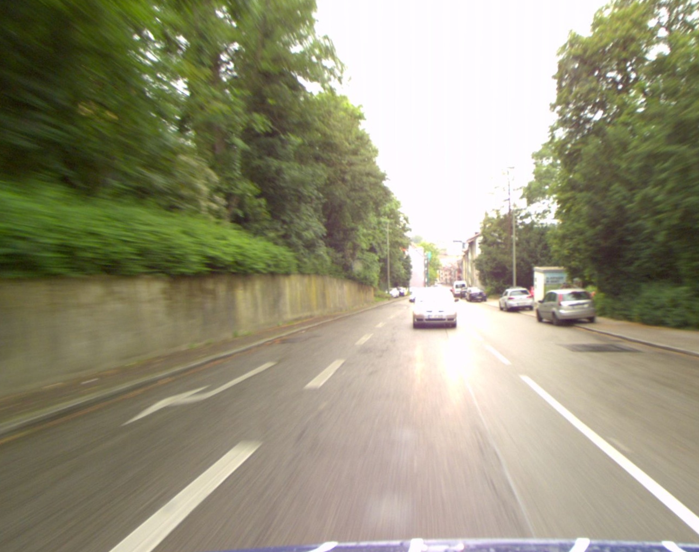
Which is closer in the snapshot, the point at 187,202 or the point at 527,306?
the point at 187,202

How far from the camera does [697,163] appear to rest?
11.5 metres

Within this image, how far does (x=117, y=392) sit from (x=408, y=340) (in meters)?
8.62

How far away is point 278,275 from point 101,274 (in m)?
11.0

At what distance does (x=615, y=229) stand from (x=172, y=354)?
1606 cm

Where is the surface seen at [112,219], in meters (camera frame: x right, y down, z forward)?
(-4.64, -1.11, 10.78)

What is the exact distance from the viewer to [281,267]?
20721 millimetres

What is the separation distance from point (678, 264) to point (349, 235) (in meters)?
21.6

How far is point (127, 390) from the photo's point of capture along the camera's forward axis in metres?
8.99

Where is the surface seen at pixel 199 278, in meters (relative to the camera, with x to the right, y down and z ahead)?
(-3.97, 0.10, 14.24)

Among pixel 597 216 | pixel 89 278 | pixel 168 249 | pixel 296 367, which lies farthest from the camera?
pixel 597 216

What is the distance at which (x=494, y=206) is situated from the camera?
60.9m

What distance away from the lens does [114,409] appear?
8.04 m

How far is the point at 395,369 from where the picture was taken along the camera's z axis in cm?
1007

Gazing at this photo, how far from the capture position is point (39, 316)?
28.9 ft

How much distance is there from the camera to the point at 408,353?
12.1m

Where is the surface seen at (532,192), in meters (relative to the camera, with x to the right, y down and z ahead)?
(21.55, -9.73, 55.01)

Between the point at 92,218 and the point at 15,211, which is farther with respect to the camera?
the point at 92,218

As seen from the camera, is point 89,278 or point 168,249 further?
point 168,249

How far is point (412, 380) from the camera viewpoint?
8671mm

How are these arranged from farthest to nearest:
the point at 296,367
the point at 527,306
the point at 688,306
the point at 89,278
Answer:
1. the point at 527,306
2. the point at 688,306
3. the point at 296,367
4. the point at 89,278

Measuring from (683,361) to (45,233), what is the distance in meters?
12.5

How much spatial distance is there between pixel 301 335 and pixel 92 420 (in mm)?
11560
